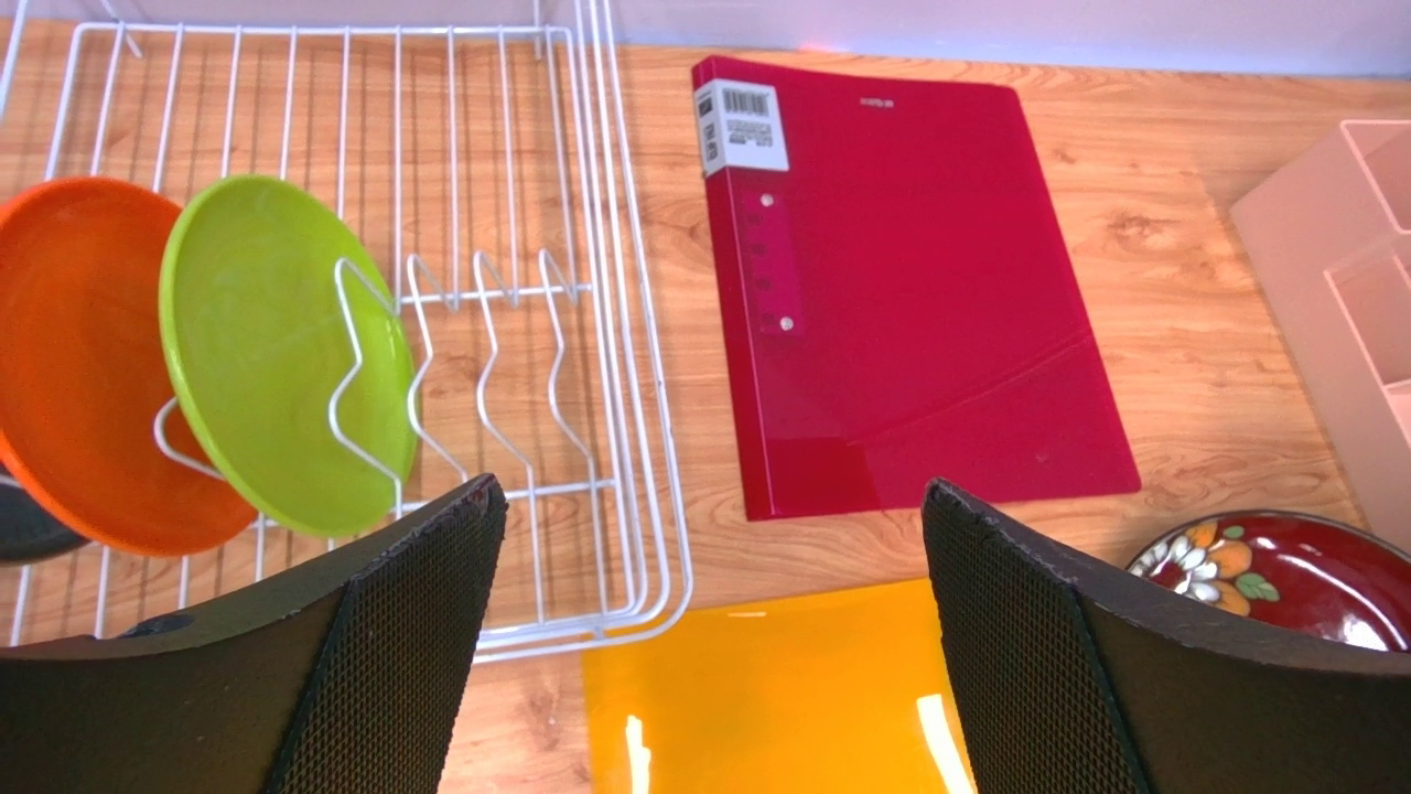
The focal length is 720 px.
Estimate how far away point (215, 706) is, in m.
0.063
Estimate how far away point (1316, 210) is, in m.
0.463
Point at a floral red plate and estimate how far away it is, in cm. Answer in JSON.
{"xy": [1291, 569], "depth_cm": 38.8}
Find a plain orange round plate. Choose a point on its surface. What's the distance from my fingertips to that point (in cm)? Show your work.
Where the fingertips would meet: pixel (711, 495), depth ≈ 14.9 cm
Plain orange round plate: pixel (85, 224), depth ≈ 26.3 cm
Ahead = object depth - fingertip depth = 26.3 - 14.9 = 11.4 cm
Right of the fingertips ≈ -23.4 cm
Down from the fingertips ≈ -8.6 cm
Distance = √(ahead² + right² + down²) = √(11.4² + (-23.4)² + (-8.6)²) = 27.4 cm
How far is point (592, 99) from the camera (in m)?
0.470
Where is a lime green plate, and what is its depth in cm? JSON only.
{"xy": [257, 343], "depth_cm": 27.3}
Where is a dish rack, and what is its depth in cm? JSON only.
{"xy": [448, 128], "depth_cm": 44.2}
